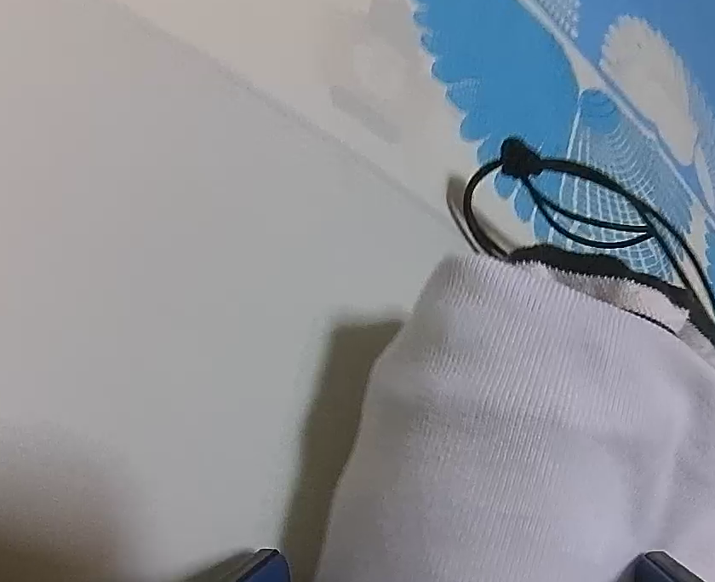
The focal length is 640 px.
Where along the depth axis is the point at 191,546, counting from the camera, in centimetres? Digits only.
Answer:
13.8
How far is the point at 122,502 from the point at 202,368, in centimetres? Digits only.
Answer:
3.9
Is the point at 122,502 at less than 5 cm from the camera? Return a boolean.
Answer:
false
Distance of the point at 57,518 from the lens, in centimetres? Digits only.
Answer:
12.2
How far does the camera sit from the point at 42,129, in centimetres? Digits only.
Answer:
14.3
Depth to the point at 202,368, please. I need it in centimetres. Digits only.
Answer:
15.4
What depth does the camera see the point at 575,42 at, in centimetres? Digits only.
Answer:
34.9
